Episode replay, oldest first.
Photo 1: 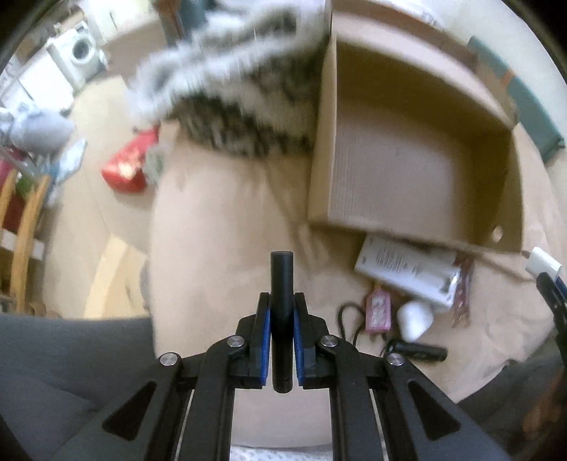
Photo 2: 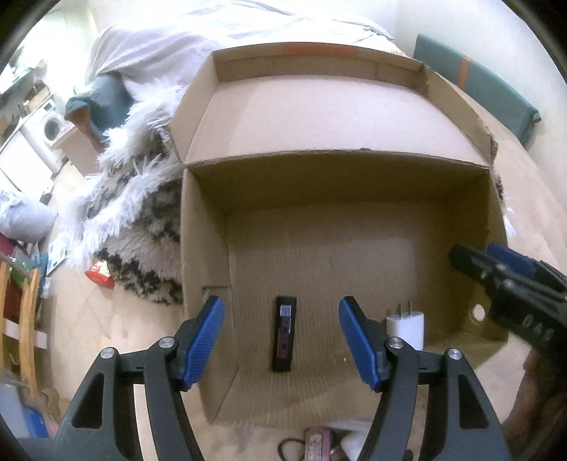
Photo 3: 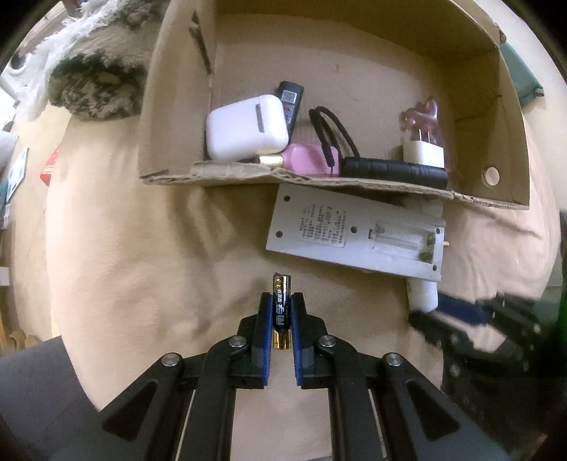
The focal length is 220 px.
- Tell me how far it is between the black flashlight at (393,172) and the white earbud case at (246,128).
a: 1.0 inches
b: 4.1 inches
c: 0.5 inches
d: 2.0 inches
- b
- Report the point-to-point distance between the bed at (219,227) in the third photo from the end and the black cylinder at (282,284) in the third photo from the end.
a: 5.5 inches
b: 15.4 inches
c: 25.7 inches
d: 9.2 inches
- a
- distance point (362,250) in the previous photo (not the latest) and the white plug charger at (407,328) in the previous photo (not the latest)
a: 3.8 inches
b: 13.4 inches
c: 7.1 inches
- a
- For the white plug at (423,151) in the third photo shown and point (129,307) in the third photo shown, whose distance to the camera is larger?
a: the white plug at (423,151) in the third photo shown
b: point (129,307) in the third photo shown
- a
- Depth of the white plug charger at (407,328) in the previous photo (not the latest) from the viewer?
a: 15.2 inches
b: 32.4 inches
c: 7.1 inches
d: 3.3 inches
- c
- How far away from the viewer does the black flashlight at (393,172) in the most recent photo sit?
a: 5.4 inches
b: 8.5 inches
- a
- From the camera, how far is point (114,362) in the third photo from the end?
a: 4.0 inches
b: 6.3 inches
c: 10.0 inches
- b
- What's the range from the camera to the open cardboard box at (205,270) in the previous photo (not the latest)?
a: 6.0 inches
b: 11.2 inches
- a
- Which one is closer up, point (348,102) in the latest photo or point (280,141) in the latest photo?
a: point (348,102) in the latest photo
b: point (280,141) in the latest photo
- b
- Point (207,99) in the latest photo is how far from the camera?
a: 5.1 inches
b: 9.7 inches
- a
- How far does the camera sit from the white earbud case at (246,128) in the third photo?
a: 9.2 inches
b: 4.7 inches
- b
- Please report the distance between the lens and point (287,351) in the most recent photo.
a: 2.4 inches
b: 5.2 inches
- b
